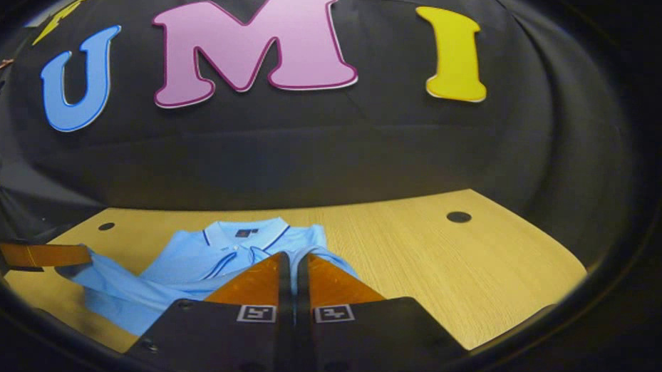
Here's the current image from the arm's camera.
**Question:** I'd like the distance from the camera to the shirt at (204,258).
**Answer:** 329 mm

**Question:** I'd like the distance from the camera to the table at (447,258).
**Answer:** 313 mm

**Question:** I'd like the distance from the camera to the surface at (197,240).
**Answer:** 383 mm

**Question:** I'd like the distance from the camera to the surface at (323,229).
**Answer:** 456 mm

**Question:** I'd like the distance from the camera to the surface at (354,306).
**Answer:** 72 mm

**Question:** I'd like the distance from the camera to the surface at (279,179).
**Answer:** 486 mm

